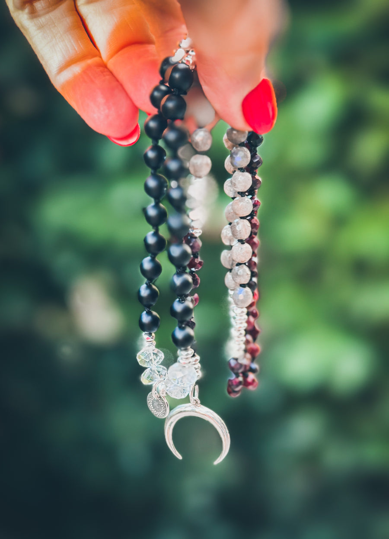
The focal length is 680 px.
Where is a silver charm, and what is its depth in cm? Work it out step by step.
Pixel: (196, 413)
Endpoints: (171, 411), (229, 439)
Span in pixels = √((229 - 171)² + (439 - 411)²) = 64 px
Actual span ≈ 2.1 cm
Distance from the camera = focal length × actual span / span in pixels = 680 × 2.1 / 64 = 22.3 cm
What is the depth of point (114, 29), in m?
0.20
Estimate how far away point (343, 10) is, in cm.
29.0
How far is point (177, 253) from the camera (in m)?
0.19
